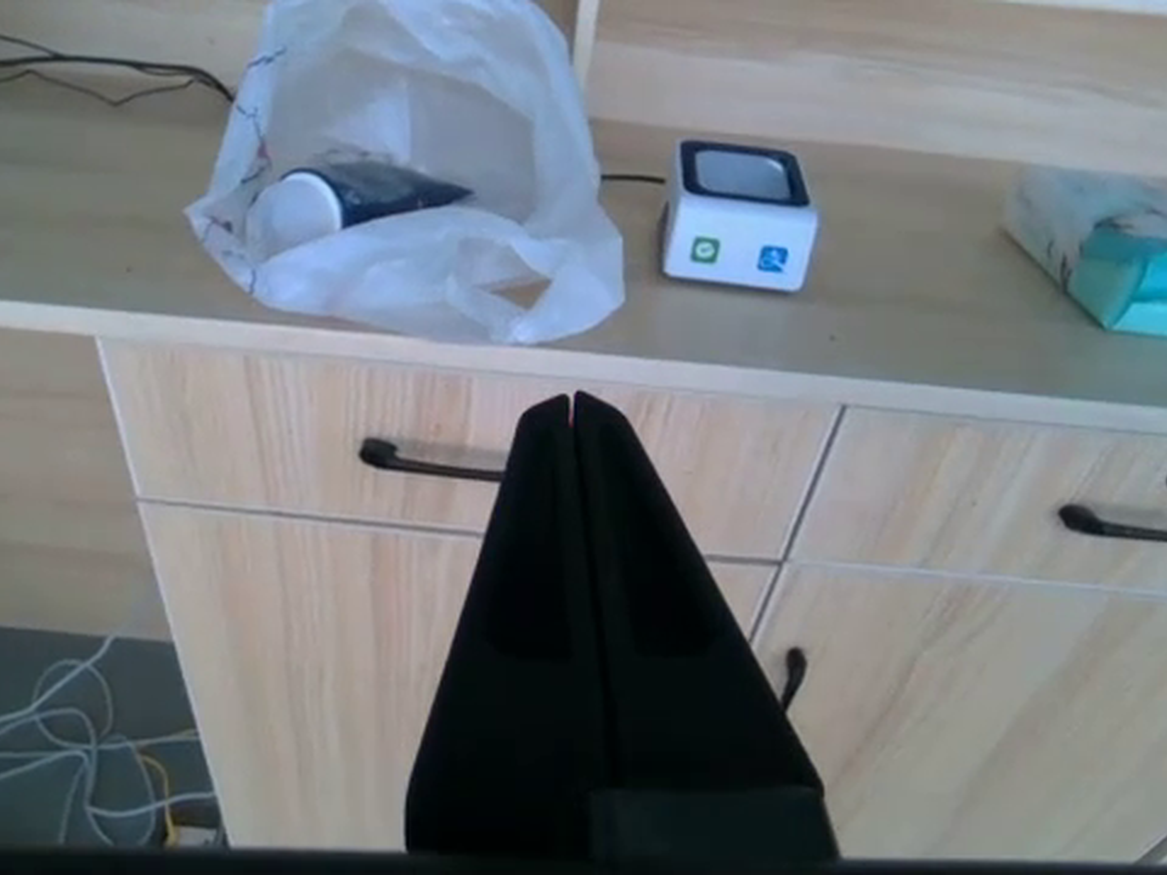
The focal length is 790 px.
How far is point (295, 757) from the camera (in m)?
0.73
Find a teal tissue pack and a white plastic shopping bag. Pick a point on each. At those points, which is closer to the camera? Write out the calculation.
Teal tissue pack: pixel (1151, 258), depth ≈ 49.5 cm
White plastic shopping bag: pixel (426, 86), depth ≈ 63.0 cm
Depths: 49.5 < 63.0
Closer to the camera: teal tissue pack
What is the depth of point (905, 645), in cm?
57.8
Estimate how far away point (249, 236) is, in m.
0.48
